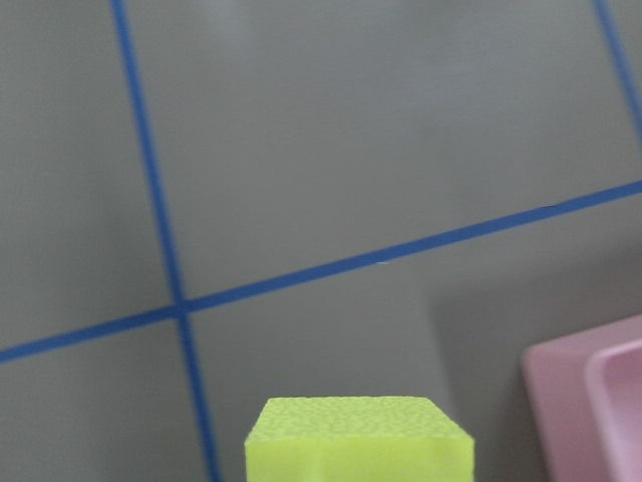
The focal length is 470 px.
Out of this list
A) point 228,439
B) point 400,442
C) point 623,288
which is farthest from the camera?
point 623,288

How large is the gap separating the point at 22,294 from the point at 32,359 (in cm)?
4.9

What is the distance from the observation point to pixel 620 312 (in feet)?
1.224

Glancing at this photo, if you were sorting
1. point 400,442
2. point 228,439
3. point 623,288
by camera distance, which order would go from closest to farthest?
point 400,442, point 228,439, point 623,288

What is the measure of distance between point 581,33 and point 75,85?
1.393ft

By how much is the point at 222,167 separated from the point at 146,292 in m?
0.113

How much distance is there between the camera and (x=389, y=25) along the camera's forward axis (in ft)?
1.283

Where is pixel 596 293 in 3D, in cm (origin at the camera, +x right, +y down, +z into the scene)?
(22.1, 4.1, 37.3)

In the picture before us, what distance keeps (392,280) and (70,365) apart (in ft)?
0.823

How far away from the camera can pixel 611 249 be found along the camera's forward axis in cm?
37.8

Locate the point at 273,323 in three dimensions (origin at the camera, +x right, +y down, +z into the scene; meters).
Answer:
(-0.037, 0.062, 0.357)

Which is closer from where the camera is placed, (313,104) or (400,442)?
(400,442)

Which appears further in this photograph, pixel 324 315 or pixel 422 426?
pixel 324 315

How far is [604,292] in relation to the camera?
374mm

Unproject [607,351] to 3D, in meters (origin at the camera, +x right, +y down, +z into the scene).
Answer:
(0.162, 0.061, 0.262)

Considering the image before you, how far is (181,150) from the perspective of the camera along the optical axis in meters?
0.369

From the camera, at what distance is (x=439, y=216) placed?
0.374m

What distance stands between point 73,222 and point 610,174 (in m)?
0.433

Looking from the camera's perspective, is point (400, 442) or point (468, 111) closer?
point (400, 442)

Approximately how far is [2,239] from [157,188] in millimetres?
123

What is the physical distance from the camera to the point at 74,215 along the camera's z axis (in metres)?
0.358

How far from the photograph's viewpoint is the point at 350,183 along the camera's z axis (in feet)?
1.225

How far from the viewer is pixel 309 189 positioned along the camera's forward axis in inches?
14.59
